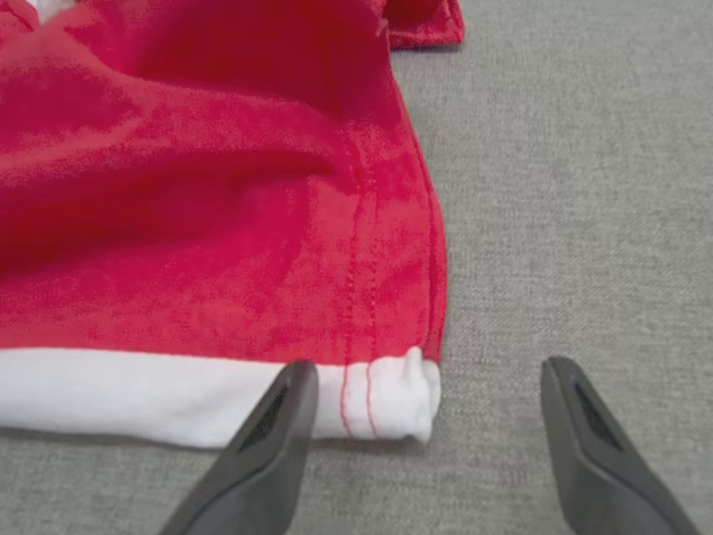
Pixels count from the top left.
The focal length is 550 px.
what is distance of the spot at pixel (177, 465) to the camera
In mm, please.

113mm

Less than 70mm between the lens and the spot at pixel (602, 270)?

no

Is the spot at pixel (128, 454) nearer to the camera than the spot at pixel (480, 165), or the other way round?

the spot at pixel (128, 454)

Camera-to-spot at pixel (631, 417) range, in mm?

105mm

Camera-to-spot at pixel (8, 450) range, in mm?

121mm

